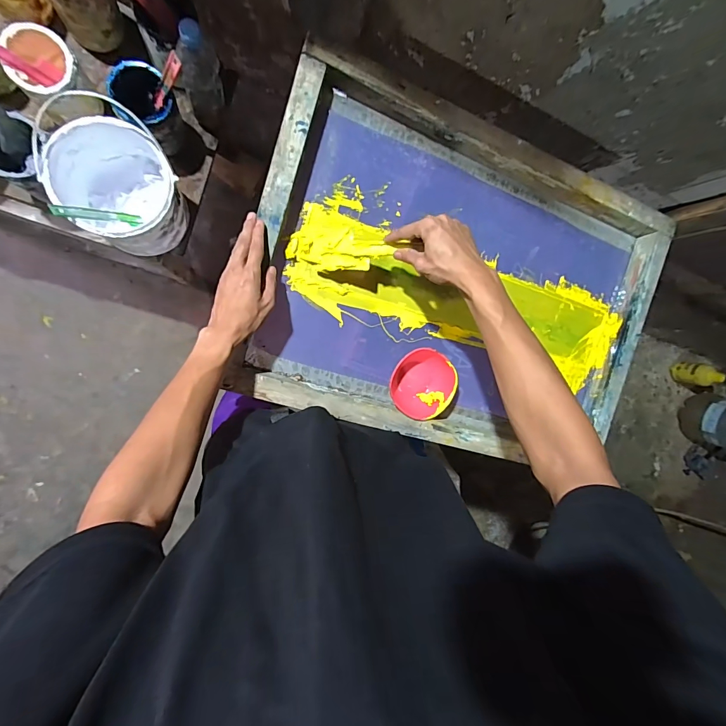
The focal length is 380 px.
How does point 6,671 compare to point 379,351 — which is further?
point 379,351

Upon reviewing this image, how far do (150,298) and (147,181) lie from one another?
64.0 centimetres

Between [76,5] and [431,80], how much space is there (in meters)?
0.680

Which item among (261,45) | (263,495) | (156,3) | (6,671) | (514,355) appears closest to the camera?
(6,671)

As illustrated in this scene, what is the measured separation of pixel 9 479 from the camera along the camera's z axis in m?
1.283

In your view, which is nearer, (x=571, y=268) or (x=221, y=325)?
(x=221, y=325)

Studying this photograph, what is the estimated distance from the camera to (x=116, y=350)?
129.7 centimetres

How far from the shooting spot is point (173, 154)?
2.594ft

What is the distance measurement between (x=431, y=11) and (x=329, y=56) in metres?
0.312

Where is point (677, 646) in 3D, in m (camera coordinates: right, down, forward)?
(0.188, 0.169, 0.225)

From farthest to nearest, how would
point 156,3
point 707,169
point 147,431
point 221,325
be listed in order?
point 707,169 > point 156,3 > point 221,325 > point 147,431

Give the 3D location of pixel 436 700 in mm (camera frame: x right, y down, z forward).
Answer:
(35, 159, 178)

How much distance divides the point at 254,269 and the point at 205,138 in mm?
519

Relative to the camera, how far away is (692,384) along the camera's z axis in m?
2.123

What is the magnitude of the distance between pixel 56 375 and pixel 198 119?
1019mm

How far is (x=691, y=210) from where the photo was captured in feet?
3.282

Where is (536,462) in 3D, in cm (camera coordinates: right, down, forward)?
(18.9, 10.9, 41.1)

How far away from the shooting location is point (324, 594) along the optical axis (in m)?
0.211

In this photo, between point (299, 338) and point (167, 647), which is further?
point (299, 338)

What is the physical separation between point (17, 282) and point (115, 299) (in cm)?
29.3

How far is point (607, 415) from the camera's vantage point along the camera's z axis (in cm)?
73.9

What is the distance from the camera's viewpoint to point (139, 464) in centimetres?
35.6

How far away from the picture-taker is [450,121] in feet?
1.930
